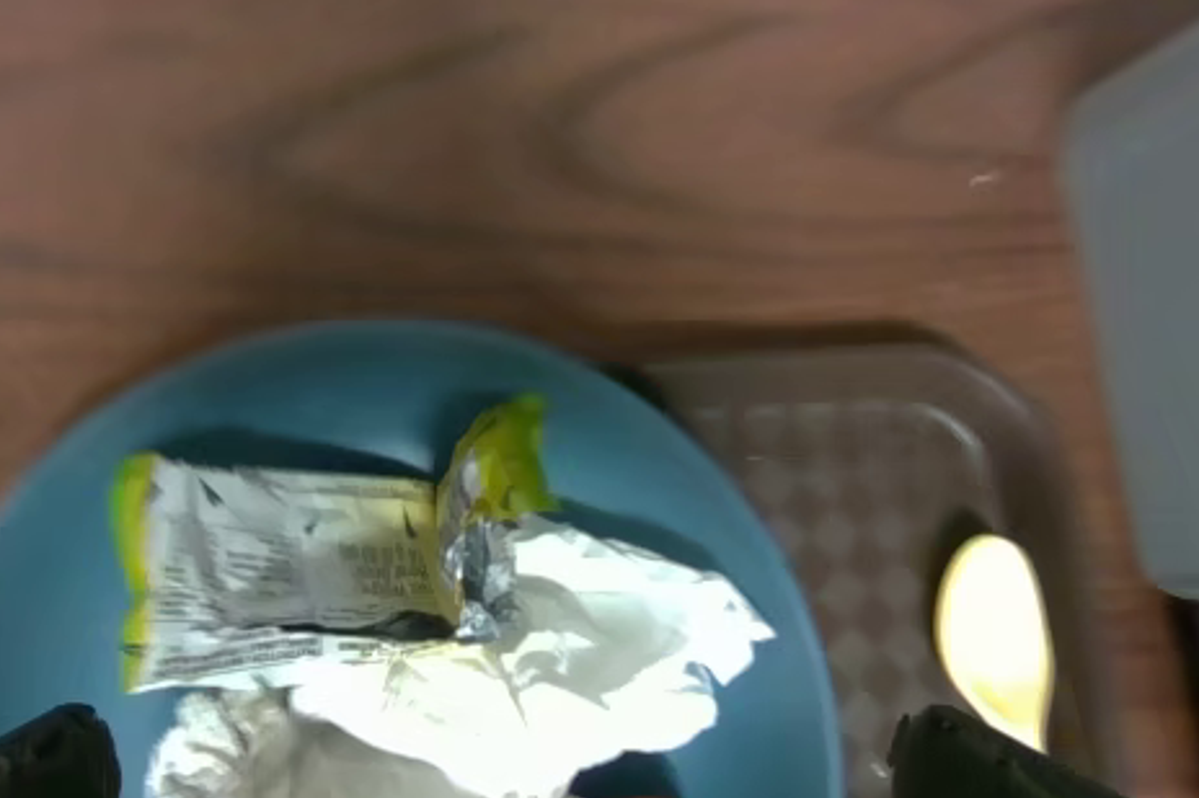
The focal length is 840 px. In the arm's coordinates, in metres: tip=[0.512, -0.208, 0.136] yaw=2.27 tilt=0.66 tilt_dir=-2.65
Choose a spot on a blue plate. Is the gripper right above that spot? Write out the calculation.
Blue plate: pixel (344, 393)
Spot straight below the gripper: (430, 687)
Gap right in the image: about -0.021 m
Gap up in the image: about 0.068 m
Image right, in the arm's axes = (cos(yaw), sin(yaw)) = (cos(2.27), sin(2.27)) = (-0.644, 0.765)
Image up, in the arm's axes = (-sin(yaw), cos(yaw)) = (-0.765, -0.644)
Move = gap right * image right + gap up * image up = -0.021 * (-0.644, 0.765) + 0.068 * (-0.765, -0.644) = (-0.038, -0.060) m
New position = tip + move = (0.512, -0.208) + (-0.038, -0.060) = (0.474, -0.268) m
Length of the move = sqrt((-0.038)^2 + (-0.060)^2) = 0.071 m
Lined up (within 0.02 m)? 0.071 >= 0.02, so no
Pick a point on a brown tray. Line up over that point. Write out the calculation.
Brown tray: pixel (890, 455)
Spot straight below the gripper: (430, 687)
Gap right in the image: about 0.141 m
Gap up in the image: about 0.065 m
Image right, in the arm's axes = (cos(yaw), sin(yaw)) = (cos(2.27), sin(2.27)) = (-0.644, 0.765)
Image up, in the arm's axes = (-sin(yaw), cos(yaw)) = (-0.765, -0.644)
Move = gap right * image right + gap up * image up = 0.141 * (-0.644, 0.765) + 0.065 * (-0.765, -0.644) = (-0.141, 0.066) m
New position = tip + move = (0.512, -0.208) + (-0.141, 0.066) = (0.371, -0.142) m
Length of the move = sqrt((-0.141)^2 + 0.066^2) = 0.156 m
Already lined up (within 0.02 m)? 0.156 >= 0.02, so no
